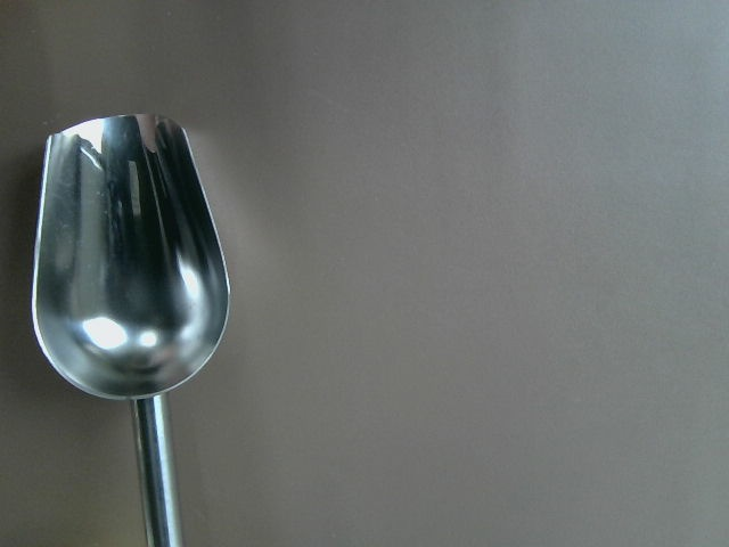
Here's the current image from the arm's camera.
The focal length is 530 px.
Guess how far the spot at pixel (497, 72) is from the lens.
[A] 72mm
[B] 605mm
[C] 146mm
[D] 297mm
D

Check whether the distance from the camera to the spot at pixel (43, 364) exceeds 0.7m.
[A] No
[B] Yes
A

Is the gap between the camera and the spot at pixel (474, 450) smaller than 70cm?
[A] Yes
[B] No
A

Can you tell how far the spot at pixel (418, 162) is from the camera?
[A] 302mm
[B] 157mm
A

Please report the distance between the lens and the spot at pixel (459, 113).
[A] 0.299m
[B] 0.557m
A

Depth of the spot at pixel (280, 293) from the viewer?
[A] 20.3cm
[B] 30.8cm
B

